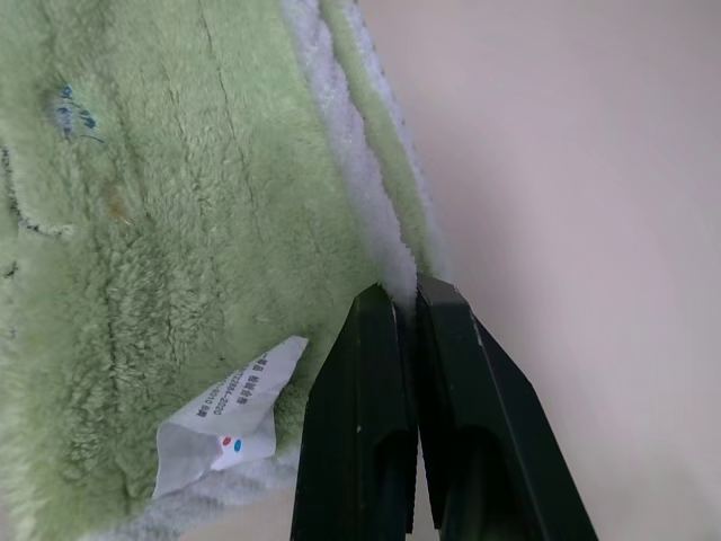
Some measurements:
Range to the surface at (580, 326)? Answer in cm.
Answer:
15.5 centimetres
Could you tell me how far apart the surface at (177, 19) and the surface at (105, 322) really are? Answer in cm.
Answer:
7.3 centimetres
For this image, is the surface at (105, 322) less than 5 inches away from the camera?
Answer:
Yes
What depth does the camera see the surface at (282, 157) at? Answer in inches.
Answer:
4.2 inches
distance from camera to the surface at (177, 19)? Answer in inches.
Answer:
4.2 inches
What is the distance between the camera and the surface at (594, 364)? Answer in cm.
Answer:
15.2 centimetres
